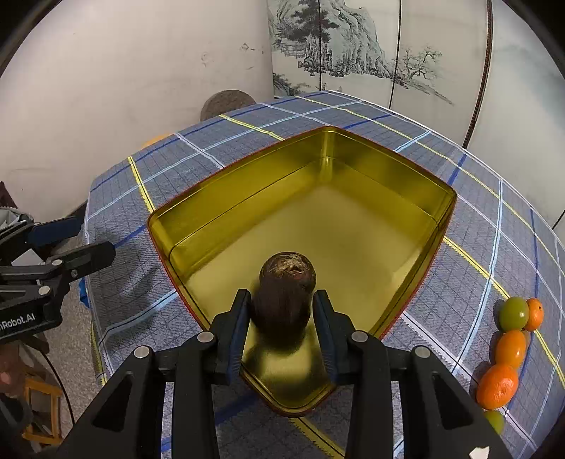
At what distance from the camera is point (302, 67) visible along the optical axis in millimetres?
1107

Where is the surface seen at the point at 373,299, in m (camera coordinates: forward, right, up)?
(0.154, 0.072, -0.047)

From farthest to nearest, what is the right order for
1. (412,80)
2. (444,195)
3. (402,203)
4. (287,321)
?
(412,80), (402,203), (444,195), (287,321)

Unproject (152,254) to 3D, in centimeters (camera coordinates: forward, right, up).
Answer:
(19.1, -12.8, -1.4)

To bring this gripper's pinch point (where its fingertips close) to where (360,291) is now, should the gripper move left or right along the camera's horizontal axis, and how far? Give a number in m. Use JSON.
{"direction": "right", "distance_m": 0.062}

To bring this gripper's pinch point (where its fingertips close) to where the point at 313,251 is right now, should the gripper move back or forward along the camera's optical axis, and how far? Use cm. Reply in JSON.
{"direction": "forward", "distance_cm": 5.5}

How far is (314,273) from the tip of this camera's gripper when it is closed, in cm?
3.3

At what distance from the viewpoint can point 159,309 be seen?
0.509 feet

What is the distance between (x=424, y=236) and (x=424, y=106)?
86.7 cm

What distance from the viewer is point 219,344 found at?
0.075 m

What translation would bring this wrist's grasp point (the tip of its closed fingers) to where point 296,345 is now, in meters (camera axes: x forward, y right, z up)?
(0.007, 0.010, -0.036)

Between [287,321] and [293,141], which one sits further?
[293,141]

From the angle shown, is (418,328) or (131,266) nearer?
(418,328)

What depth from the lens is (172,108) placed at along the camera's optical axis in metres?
1.164

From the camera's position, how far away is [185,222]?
0.186m

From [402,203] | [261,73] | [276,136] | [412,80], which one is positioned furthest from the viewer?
[261,73]

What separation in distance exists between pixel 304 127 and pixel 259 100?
1.497 metres

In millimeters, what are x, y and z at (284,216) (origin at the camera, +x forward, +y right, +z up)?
(211, 4, 23)

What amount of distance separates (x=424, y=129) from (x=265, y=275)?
0.503 meters

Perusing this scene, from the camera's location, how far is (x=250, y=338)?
0.464 ft

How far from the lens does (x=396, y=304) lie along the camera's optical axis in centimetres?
13.3

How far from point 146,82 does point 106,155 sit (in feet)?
1.846

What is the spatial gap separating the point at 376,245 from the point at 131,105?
5.177 ft

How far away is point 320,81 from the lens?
42.85 inches

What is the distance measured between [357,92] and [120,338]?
1.351m

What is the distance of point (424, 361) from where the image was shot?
57 mm

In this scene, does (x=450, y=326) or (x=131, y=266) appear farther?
(x=131, y=266)
